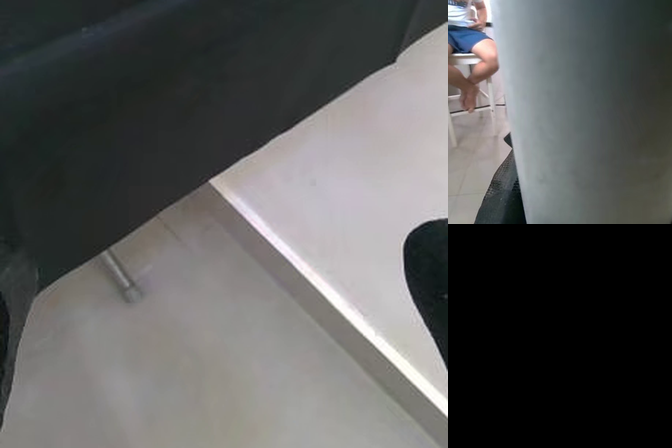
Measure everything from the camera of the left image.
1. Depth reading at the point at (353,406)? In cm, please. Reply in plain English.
The camera is 87.7 cm from the point at (353,406).
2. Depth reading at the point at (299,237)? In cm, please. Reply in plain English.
The camera is 86.3 cm from the point at (299,237).
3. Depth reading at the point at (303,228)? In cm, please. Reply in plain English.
The camera is 84.7 cm from the point at (303,228).
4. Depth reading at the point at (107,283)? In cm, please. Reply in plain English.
The camera is 89.0 cm from the point at (107,283).
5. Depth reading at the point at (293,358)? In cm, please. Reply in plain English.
The camera is 89.2 cm from the point at (293,358).
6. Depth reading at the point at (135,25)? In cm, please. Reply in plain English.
The camera is 19.7 cm from the point at (135,25).
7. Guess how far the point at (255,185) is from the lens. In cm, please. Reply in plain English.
Somewhere near 86.9 cm.
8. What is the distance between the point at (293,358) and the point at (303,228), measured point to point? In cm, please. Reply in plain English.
It's about 19.4 cm.
